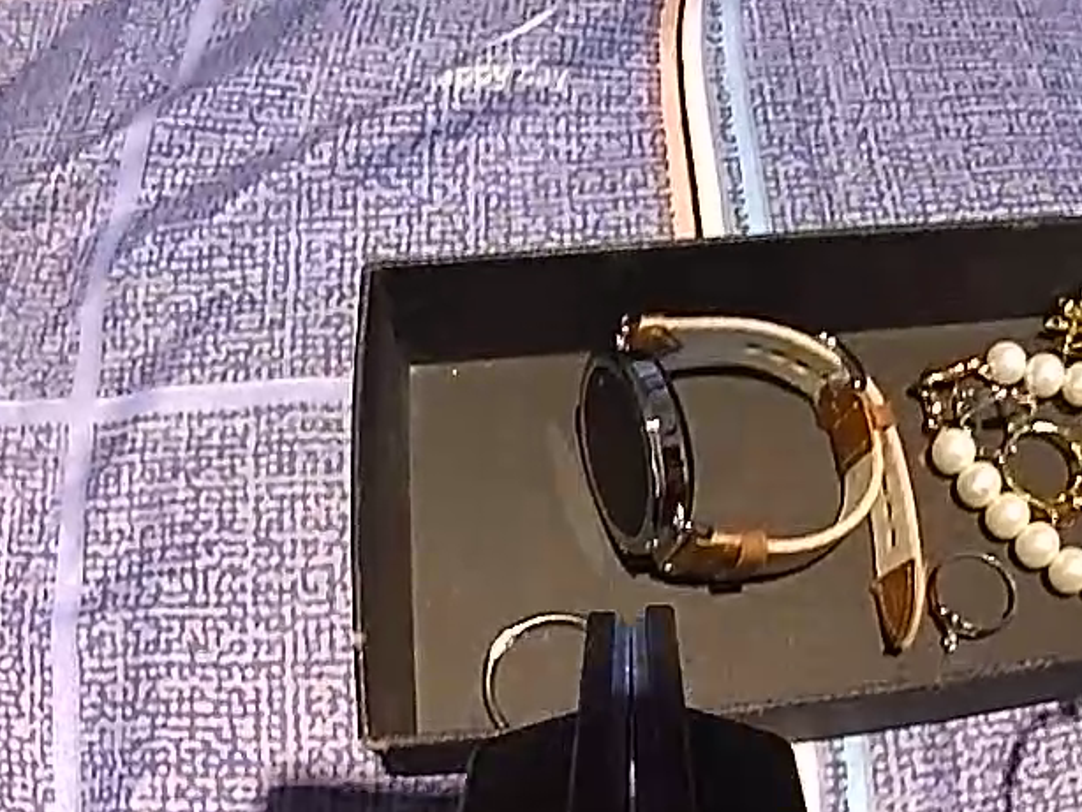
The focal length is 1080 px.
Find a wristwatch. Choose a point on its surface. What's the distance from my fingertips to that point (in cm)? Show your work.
Where the fingertips would meet: at (632, 640), depth ≈ 13.1 cm
Wristwatch: at (631, 423), depth ≈ 20.0 cm
Ahead = object depth − fingertip depth = 20.0 − 13.1 = 6.9 cm
Right of the fingertips ≈ 0.0 cm
Down from the fingertips ≈ -2.3 cm
Distance = √(ahead² + right² + down²) = √(6.9² + 0.0² + (-2.3)²) = 7.3 cm
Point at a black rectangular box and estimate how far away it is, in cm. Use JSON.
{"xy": [474, 520], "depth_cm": 22.6}
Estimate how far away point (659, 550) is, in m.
0.208
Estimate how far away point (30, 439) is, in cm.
22.5
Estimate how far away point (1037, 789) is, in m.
0.200
